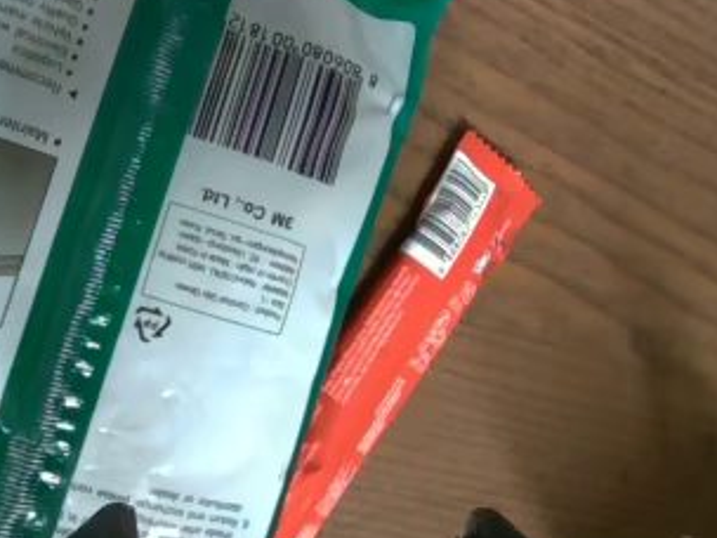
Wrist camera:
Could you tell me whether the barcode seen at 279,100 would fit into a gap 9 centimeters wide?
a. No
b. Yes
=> b
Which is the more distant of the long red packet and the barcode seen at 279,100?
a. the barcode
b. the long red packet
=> b
